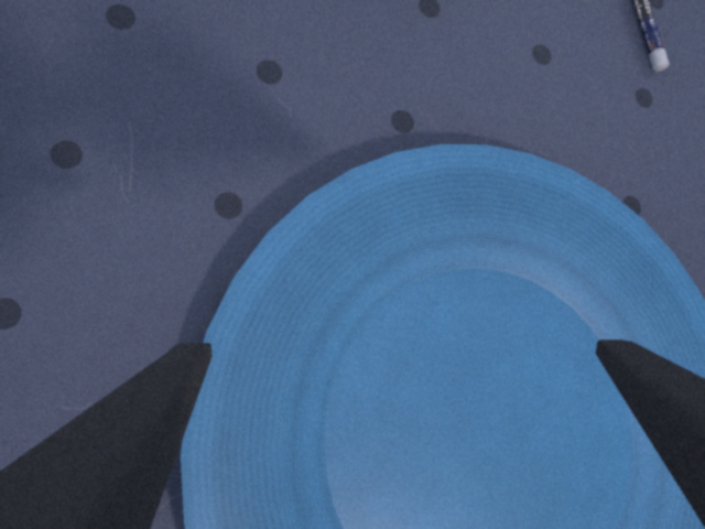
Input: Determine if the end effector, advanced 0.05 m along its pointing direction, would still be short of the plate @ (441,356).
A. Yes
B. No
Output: A.
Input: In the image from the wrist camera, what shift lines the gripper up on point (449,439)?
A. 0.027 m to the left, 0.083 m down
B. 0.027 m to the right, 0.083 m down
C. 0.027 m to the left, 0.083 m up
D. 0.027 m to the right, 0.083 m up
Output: B.
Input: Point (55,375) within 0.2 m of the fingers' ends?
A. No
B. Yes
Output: B.
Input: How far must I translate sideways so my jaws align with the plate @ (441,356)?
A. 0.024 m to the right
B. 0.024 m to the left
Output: A.
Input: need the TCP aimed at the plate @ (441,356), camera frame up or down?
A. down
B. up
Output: A.
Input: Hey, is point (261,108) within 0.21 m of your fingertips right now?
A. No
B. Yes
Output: B.
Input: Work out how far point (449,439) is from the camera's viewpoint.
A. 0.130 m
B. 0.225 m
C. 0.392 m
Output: B.
